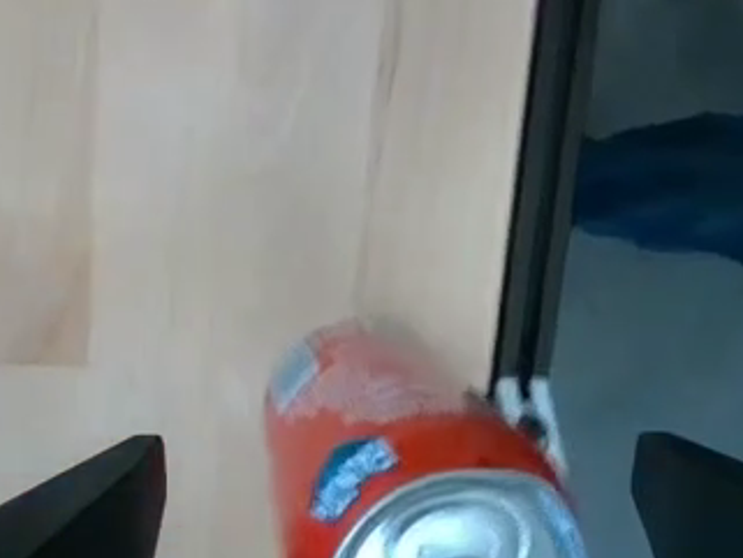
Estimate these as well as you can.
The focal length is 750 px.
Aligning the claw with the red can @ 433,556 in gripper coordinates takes 0.9 cm to the right and 3.6 cm down.
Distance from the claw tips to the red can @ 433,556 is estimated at 4.6 cm.
